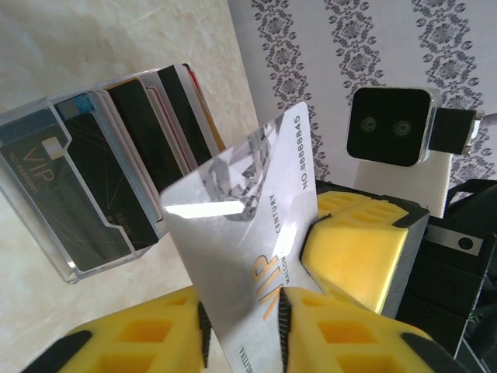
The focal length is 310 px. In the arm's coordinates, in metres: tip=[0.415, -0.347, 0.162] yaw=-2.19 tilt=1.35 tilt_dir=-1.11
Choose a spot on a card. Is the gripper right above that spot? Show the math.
Card: pixel (248, 217)
Going straight down, the gripper lands at: (245, 300)
Gap right in the picture: about -0.025 m
Gap up in the picture: about 0.014 m
Picture right, in the arm's axes = (cos(yaw), sin(yaw)) = (cos(-2.19), sin(-2.19)) = (-0.580, -0.814)
Picture up, in the arm's axes = (-sin(yaw), cos(yaw)) = (0.814, -0.580)
Move = gap right * picture right + gap up * picture up = -0.025 * (-0.580, -0.814) + 0.014 * (0.814, -0.580) = (0.026, 0.012) m
Goal = tip + move = (0.415, -0.347) + (0.026, 0.012) = (0.441, -0.335) m
Distance to move = sqrt(0.026^2 + 0.012^2) = 0.029 m
Lined up (within 0.02 m)? 0.029 >= 0.02, so no
